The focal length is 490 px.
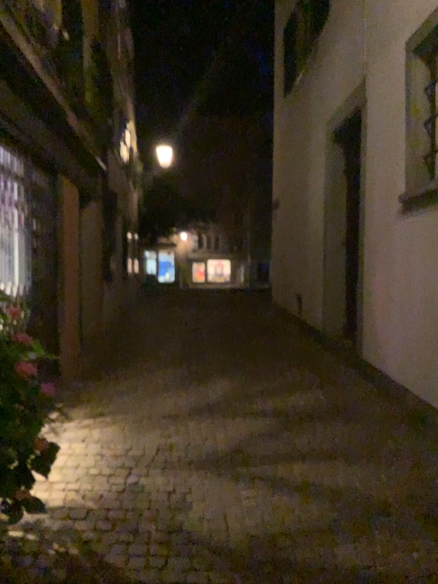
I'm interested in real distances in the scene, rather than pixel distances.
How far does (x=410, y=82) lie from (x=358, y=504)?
339cm

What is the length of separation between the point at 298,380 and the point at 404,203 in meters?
1.91

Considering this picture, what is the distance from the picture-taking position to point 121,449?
324 cm

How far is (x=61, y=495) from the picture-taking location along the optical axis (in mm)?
2650

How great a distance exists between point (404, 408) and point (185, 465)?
1918 mm

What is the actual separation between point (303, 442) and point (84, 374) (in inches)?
99.1

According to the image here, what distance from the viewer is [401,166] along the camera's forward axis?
4.21m

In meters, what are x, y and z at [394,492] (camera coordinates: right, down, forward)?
(0.97, 1.14, 2.70)

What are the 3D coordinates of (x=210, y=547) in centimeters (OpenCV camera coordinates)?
(-4, 120, 225)

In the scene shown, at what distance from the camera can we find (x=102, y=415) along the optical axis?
12.6 ft

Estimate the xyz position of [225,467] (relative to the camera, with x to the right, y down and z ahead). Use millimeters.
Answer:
(48, 1120, 3029)

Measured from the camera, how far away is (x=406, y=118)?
4.16 m

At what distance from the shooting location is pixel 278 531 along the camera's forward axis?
93.4 inches

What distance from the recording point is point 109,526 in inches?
93.9

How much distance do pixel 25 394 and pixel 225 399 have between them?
2471 millimetres

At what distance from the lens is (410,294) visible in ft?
13.8

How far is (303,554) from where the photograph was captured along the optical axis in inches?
86.9

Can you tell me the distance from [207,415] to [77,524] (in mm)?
1640
